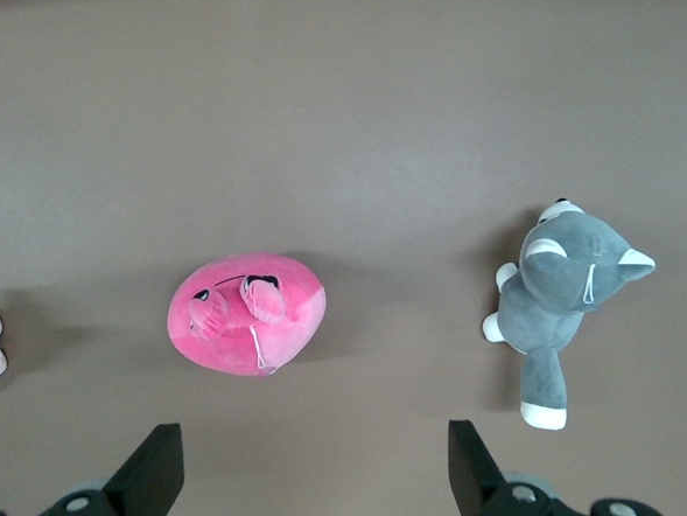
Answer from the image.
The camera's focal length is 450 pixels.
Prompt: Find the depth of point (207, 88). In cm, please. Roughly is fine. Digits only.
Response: 60

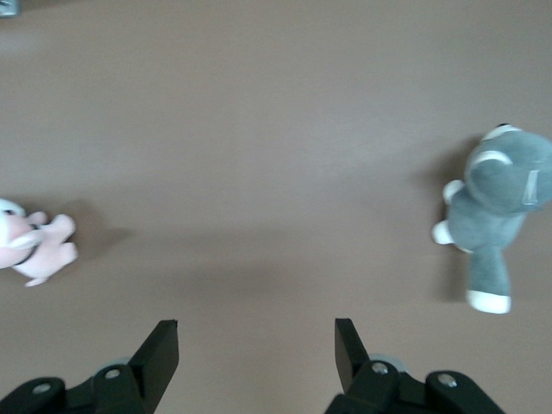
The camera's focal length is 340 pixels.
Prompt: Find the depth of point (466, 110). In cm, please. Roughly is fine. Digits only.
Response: 56

